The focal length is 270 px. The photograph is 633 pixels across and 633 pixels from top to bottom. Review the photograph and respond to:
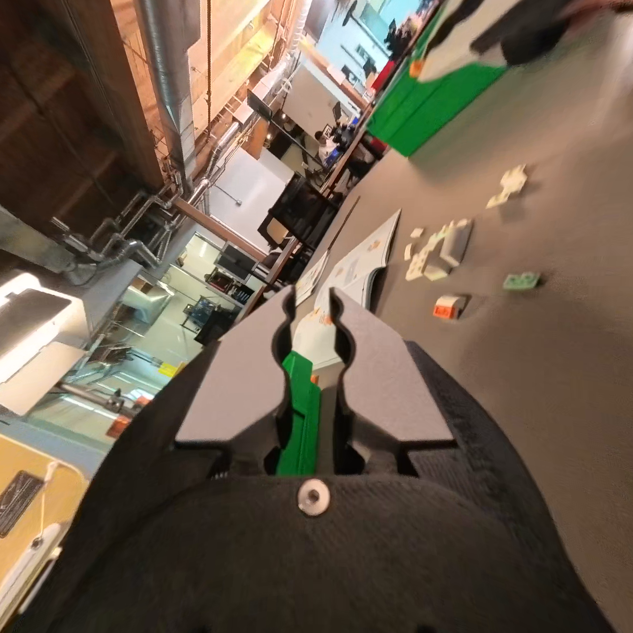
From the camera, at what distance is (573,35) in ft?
0.824

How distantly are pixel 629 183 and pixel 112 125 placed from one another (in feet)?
15.989

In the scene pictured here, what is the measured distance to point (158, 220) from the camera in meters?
4.900

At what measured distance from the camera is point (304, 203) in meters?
2.237

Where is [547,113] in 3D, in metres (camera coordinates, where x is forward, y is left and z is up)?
(0.221, -0.192, 0.169)

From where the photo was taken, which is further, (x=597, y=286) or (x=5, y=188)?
(x=5, y=188)

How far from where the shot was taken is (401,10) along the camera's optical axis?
15.753 feet

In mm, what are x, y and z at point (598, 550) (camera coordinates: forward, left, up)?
(80, -86, -71)

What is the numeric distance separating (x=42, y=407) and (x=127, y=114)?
4.994 meters

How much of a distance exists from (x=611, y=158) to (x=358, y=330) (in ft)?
0.604

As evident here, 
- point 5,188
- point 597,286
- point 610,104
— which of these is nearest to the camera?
point 597,286

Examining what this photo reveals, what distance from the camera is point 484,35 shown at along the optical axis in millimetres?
183

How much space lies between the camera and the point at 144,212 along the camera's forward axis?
4803 millimetres

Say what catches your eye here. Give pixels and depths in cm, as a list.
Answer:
- white-and-grey assembly (438, 250): 21.4 cm
- orange-and-white brick (448, 306): 17.9 cm
- green plate (520, 281): 15.2 cm
- table (514, 376): 12.9 cm

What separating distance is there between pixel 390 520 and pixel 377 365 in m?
0.044

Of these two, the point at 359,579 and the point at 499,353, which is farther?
the point at 499,353

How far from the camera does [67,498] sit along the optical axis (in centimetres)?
37.8

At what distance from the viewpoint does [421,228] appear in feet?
0.978
